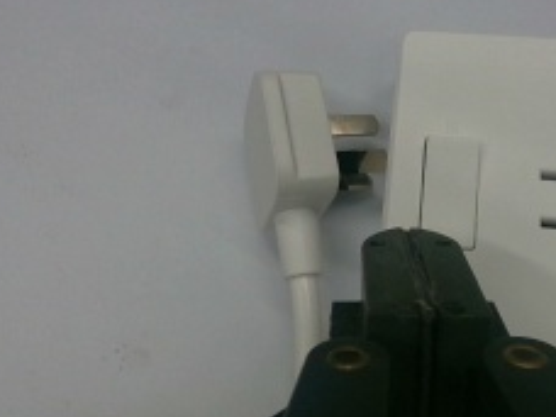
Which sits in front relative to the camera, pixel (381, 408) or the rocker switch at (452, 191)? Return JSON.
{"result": "pixel (381, 408)"}
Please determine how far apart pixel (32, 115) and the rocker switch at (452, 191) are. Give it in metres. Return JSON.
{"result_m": 0.140}
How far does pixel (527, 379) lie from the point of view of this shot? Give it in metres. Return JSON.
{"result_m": 0.062}
